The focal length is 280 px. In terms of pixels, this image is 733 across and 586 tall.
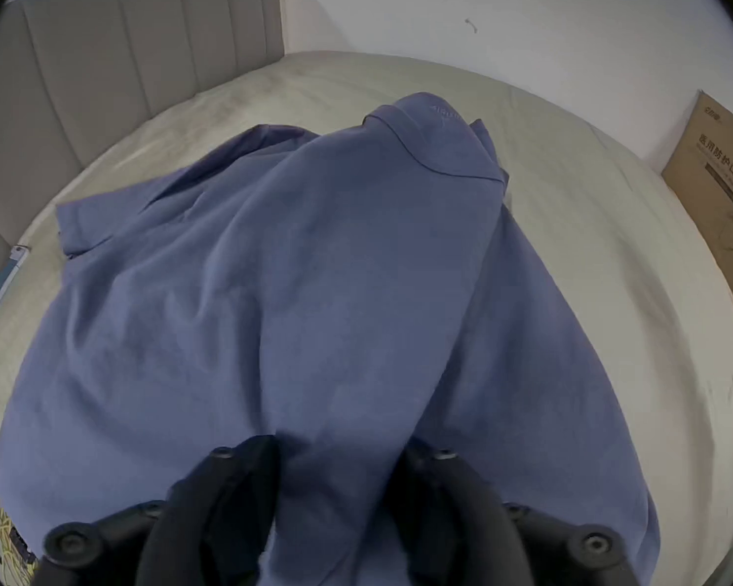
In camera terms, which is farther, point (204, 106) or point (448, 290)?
point (204, 106)

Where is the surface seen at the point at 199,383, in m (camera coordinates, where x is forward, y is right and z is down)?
(0.131, -0.093, 0.049)

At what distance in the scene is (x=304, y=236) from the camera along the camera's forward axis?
6.55 inches

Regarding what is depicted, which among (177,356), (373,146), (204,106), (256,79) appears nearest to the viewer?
(177,356)

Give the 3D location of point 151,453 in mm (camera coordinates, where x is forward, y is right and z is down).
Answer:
(107, -119, 89)

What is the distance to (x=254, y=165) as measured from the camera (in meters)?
0.22

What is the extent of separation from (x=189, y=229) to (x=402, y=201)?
0.513 ft

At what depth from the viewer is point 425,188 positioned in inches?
7.42

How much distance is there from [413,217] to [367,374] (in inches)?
4.05

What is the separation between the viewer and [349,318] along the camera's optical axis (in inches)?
5.67

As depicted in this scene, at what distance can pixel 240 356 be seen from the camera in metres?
0.14

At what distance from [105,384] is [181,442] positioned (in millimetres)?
74

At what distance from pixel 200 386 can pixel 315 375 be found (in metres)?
0.07

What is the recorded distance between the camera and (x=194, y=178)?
8.73 inches

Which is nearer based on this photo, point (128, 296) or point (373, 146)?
point (128, 296)

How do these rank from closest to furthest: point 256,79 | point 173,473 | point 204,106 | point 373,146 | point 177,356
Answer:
point 173,473
point 177,356
point 373,146
point 204,106
point 256,79

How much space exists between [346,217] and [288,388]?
10.8 cm

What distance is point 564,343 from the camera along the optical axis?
0.17 meters

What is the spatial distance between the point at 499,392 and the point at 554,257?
4.60 inches

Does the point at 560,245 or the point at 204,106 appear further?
the point at 204,106

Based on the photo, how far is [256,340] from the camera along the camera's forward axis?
5.63 inches

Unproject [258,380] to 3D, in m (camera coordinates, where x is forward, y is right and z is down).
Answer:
(0.134, -0.056, 0.046)

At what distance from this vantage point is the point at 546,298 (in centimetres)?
18.1
